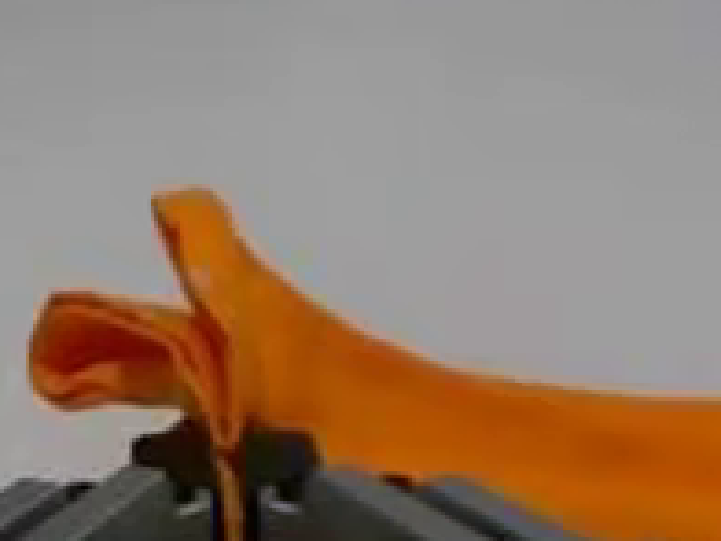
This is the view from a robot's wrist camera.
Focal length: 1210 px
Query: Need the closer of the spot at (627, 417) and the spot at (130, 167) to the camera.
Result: Measured from the camera, the closer of the spot at (627, 417) and the spot at (130, 167) is the spot at (627, 417).
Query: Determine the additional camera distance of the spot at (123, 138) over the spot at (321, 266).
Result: The spot at (123, 138) is more remote from the camera than the spot at (321, 266) by 78 millimeters.
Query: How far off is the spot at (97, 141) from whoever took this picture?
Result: The range from the camera to the spot at (97, 141) is 500 millimeters.
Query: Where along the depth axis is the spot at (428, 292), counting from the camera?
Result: The z-distance from the camera to the spot at (428, 292) is 414 millimeters.
